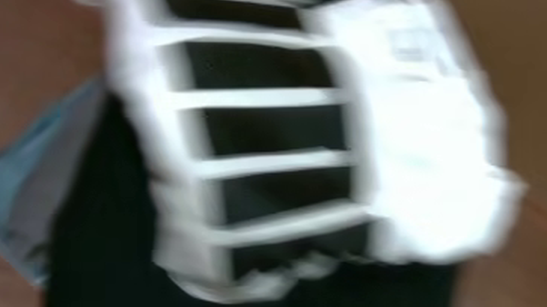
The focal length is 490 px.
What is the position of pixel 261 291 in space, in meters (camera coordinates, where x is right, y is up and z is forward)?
(-0.005, -0.067, 0.235)

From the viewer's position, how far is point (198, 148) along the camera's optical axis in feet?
0.64

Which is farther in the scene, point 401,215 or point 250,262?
point 401,215

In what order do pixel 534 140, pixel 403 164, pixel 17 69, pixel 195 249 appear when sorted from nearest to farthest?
pixel 195 249, pixel 403 164, pixel 17 69, pixel 534 140

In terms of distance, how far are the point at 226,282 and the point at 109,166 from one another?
8.4cm

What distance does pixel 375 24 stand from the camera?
0.943 ft

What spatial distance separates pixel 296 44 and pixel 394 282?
0.503ft

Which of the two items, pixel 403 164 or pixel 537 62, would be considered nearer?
pixel 403 164

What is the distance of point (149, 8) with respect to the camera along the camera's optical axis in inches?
8.17

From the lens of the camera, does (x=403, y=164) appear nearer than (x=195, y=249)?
No

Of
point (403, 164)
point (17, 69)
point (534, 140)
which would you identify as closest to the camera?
point (403, 164)

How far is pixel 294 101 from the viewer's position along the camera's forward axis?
0.22 metres

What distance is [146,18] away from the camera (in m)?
0.20

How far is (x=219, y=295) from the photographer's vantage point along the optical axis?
22.6 centimetres

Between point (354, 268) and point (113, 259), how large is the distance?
5.02 inches

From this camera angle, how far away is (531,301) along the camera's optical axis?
57.1cm

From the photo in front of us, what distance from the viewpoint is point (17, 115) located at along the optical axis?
0.34m

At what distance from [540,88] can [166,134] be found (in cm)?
33.9

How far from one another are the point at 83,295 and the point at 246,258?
3.29 inches

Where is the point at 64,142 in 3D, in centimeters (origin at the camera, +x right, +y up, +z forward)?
(-10.4, 0.5, 26.5)

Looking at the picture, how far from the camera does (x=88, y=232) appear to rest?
0.24 m

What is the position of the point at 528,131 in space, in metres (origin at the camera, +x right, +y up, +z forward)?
(0.254, 0.023, 0.461)

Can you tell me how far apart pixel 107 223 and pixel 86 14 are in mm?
198
